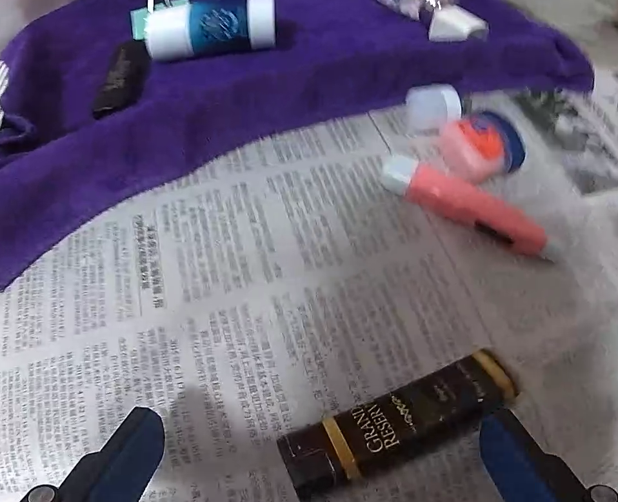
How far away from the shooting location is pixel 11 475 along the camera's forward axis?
3.95 inches

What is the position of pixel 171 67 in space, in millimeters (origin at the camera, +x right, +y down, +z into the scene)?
(-84, -115, 215)

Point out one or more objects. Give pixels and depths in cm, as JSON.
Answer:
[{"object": "newspaper", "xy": [211, 316], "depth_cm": 13.9}]

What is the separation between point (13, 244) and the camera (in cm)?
14.3

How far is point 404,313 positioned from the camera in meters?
0.140

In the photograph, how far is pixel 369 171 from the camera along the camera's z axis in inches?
6.98

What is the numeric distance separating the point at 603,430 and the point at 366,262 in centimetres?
11.8

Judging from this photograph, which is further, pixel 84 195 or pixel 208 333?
pixel 84 195

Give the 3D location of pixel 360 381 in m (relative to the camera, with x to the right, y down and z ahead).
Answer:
(0.017, 0.043, 0.125)

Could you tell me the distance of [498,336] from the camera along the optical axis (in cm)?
13.4

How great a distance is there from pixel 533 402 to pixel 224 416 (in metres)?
0.109

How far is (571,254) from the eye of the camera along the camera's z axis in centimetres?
15.5

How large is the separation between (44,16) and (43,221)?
216 mm

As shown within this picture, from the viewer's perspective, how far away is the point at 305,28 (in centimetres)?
23.9

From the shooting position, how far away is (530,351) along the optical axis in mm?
129

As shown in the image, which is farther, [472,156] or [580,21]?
[580,21]

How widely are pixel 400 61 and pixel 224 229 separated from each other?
0.118m

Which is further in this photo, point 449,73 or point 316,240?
point 449,73
